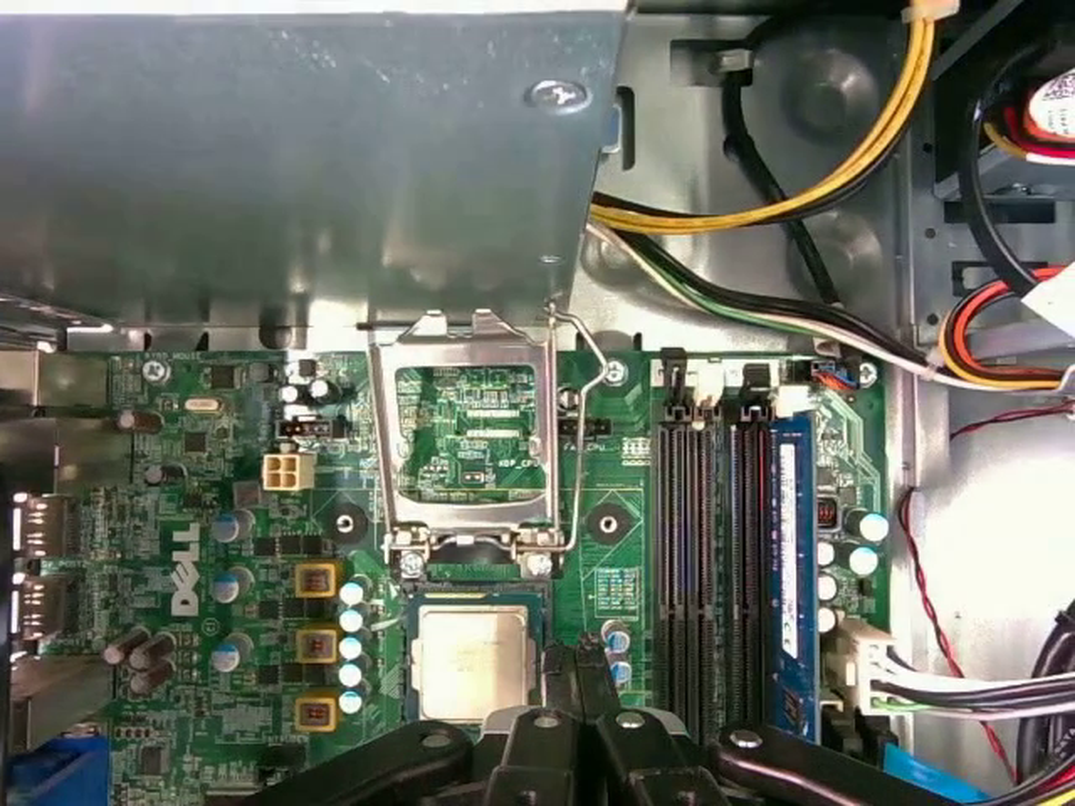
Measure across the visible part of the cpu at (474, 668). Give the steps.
Real size: about 3.2 cm
Endpoints: (474, 605), (474, 721)
Size in pixels = 721 - 605 = 116 px
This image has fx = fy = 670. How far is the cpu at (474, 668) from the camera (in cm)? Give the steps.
Depth = focal length * real size / size in pixels = 670 * 3.2 / 116 = 18.5 cm
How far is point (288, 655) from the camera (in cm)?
19.0
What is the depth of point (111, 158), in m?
0.079
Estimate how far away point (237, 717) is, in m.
0.189
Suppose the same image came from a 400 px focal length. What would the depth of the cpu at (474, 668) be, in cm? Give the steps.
Depth = focal length * real size / size in pixels = 400 * 3.2 / 116 = 11.0 cm
